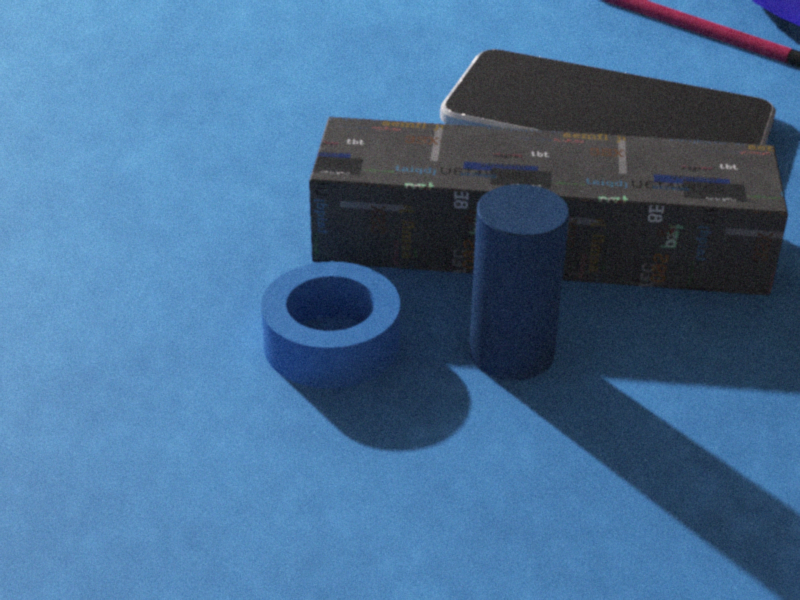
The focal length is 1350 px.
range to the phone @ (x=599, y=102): 62 cm
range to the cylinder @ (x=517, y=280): 45 cm
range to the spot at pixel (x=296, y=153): 60 cm
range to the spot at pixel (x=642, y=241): 51 cm
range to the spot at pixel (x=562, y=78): 64 cm
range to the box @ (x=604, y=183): 51 cm
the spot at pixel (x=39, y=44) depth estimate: 68 cm
